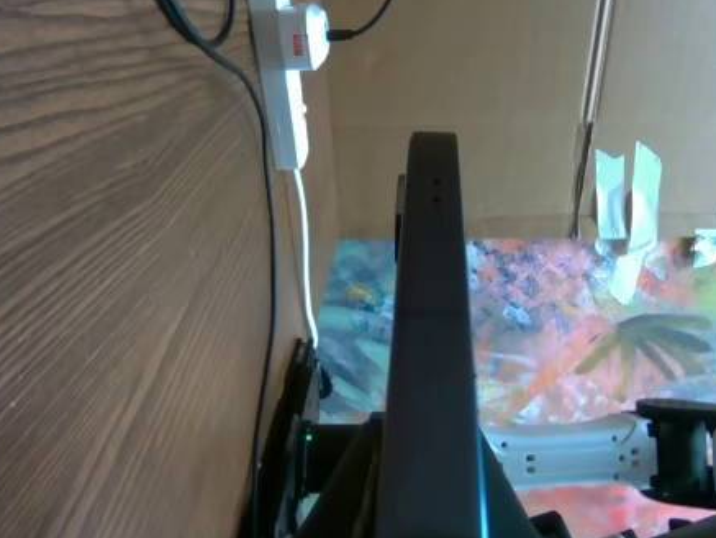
the spot at [592, 35] distance from viewpoint	81.2 centimeters
depth order the spot at [46, 412] vs the spot at [607, 192] - farther	the spot at [607, 192]
the spot at [280, 443] distance from lens	49.0 centimeters
the spot at [415, 196] or the spot at [390, 161] farther away	the spot at [390, 161]
the spot at [46, 412] to the spot at [415, 196] straight line	17.6 centimeters
the spot at [338, 284] z-depth	108.0 centimeters
the spot at [338, 284] to the spot at [280, 443] straight line	60.5 centimeters
